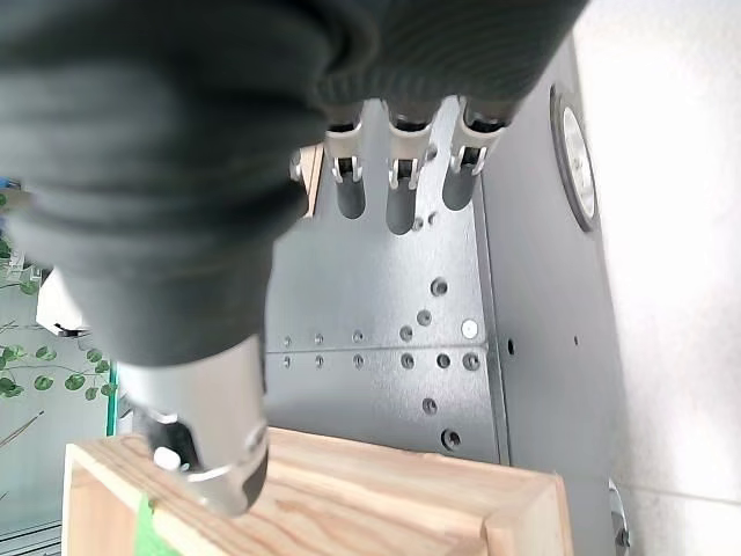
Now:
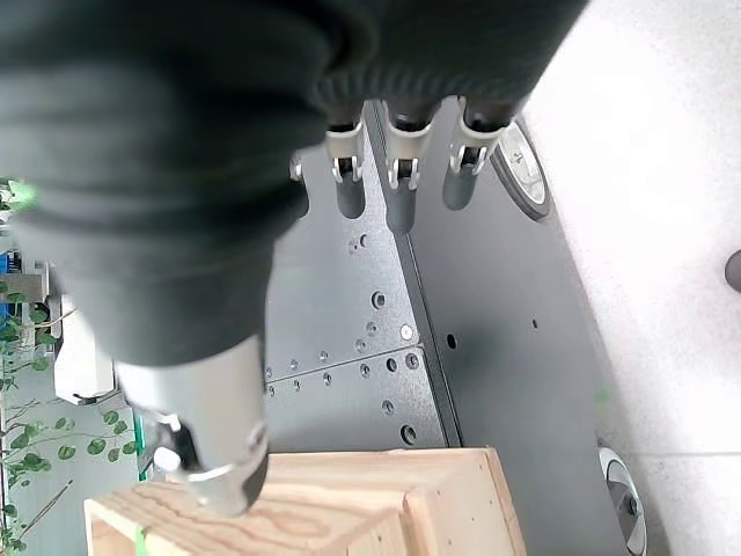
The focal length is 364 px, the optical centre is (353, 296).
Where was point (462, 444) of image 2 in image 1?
[512, 462]
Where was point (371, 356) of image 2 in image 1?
[418, 346]
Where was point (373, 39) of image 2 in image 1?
on the gripper
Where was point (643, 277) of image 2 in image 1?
[678, 311]
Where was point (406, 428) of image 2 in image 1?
[448, 432]
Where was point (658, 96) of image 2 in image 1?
[732, 128]
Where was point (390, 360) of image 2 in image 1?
[442, 356]
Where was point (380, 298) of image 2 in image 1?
[441, 285]
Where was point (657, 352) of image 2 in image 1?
[675, 390]
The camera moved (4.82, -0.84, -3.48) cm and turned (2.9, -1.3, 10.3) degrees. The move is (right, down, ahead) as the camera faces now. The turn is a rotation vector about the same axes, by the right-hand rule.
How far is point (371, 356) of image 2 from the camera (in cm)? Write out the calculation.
In image 1: (418, 346)
Lens distortion: small
Corrected for the turn = (418, 346) rotated by (-2.9, 1.3, -10.3) degrees = (437, 352)
Disparity in x = 437 - 371 = 66 px
Pixels from centre = 437 - 353 = 84 px
Depth = (focal length * move right - pixels from centre * move ahead) / disparity = (364 * 4.82 - 84 * (-3.48)) / 66 = (1754.48 - (-292.32)) / 66 = 2046.8 / 66 = 31.0 cm
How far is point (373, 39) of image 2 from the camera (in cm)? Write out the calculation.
In image 1: it moves with the camera, so can't triangulate
Depth: about 6.0 cm
